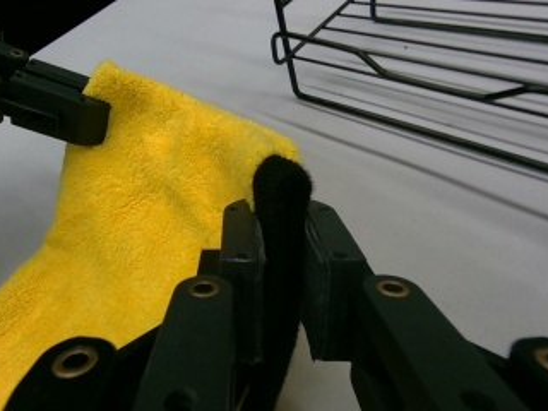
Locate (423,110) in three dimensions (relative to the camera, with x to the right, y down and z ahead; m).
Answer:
(0.091, -0.058, 0.234)

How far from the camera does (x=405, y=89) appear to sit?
0.817 feet

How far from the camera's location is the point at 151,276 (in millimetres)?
169

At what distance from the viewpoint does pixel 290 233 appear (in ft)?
0.293

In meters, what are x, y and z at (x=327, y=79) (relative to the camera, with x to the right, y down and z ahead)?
(0.039, -0.091, 0.272)

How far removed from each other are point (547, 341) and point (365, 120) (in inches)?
7.65

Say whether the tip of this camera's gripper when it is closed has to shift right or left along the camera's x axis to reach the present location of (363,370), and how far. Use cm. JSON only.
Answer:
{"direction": "right", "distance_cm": 1.7}

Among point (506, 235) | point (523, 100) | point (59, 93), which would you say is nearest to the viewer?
point (59, 93)

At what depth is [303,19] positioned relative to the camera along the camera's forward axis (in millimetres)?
333

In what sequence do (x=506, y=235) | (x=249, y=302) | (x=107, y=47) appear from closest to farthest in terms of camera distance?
(x=249, y=302) < (x=506, y=235) < (x=107, y=47)

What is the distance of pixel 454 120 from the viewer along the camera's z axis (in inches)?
8.81

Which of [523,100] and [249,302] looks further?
[523,100]

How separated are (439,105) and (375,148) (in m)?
0.051

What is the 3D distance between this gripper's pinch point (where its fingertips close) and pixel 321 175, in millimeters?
111

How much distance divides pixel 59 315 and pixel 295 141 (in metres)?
0.168

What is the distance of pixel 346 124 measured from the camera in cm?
24.0

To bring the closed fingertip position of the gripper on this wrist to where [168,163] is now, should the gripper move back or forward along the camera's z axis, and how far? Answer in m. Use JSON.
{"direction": "forward", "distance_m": 0.050}

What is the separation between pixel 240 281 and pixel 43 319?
0.536 ft

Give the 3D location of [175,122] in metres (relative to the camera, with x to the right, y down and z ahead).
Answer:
(-0.043, -0.037, 0.161)

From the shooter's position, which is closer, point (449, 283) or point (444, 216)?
point (449, 283)

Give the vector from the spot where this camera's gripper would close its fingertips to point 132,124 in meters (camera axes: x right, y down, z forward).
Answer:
(-0.066, -0.044, 0.056)

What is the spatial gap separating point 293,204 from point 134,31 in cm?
40.1

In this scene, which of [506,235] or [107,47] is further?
[107,47]

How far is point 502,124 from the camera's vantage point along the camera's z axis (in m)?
0.215

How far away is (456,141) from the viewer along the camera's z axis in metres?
0.211

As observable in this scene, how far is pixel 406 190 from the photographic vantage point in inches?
7.86

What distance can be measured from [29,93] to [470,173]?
212 mm
